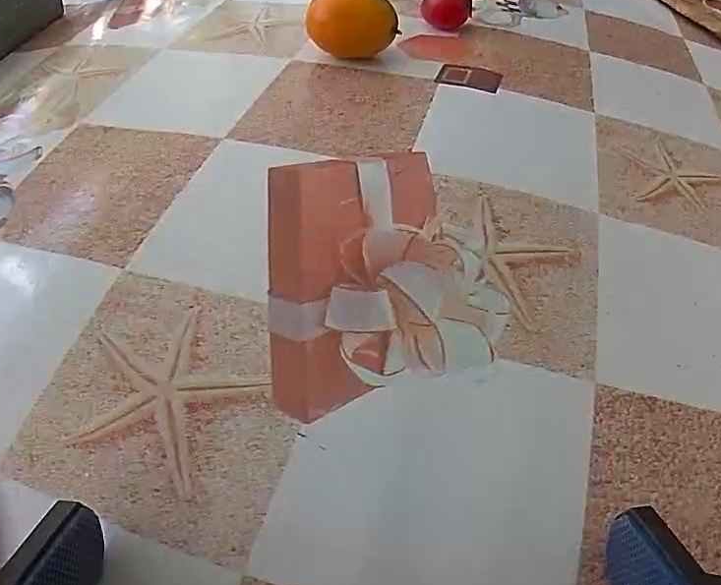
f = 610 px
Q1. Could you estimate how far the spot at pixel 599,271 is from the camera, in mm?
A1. 162

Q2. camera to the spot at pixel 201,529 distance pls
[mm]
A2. 110

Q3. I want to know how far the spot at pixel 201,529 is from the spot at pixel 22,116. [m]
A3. 0.195

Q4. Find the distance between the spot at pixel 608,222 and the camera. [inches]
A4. 7.0

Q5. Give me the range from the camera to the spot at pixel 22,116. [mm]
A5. 217

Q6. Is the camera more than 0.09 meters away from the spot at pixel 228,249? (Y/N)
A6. Y.

